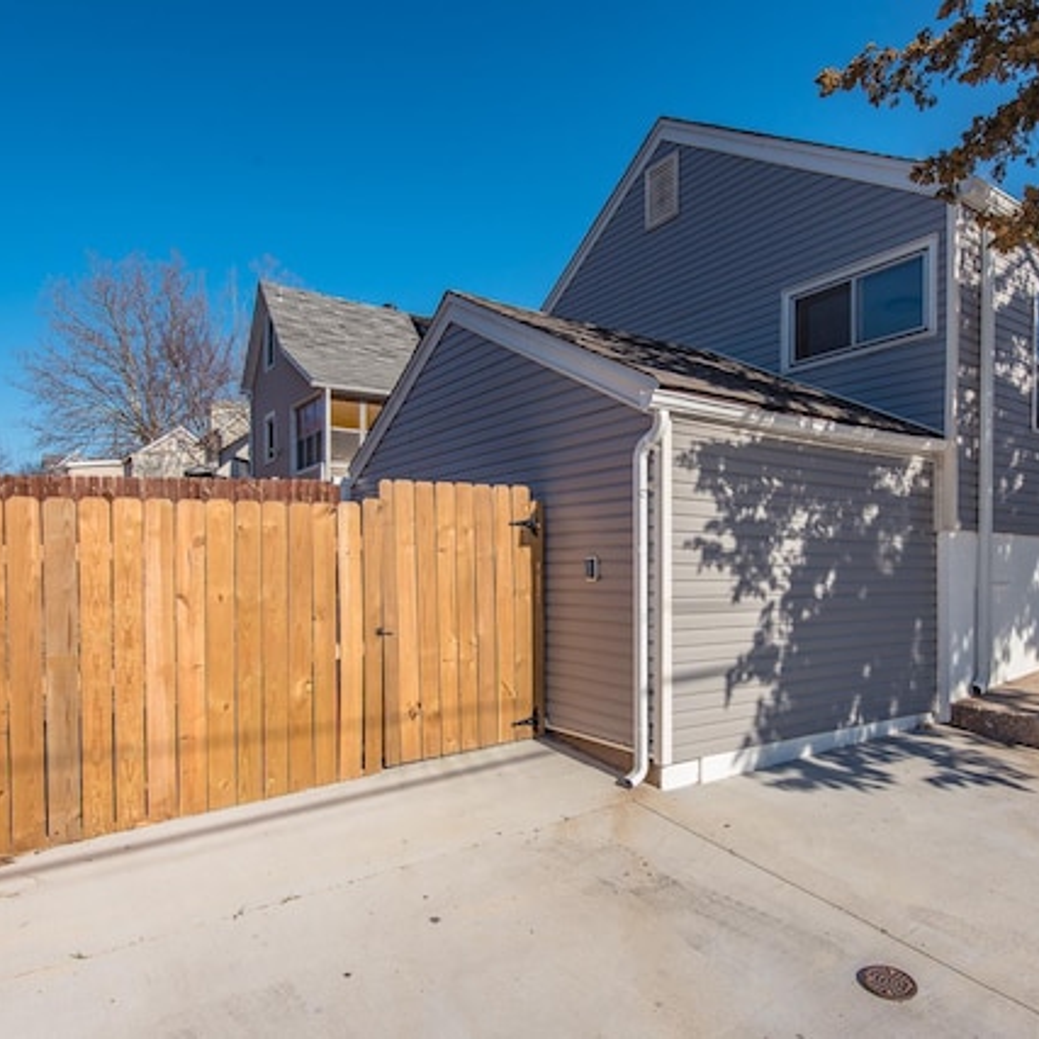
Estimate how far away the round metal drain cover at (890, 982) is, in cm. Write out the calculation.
Edge pixels: (855, 974), (918, 989)
True span ≈ 25.2 cm
Span in pixels = √((918 - 855)² + (989 - 974)²) = 65 px
Focal length ≈ 750 px
Depth = focal length × true span / span in pixels = 750 × 25.2 / 65 = 290.8 cm
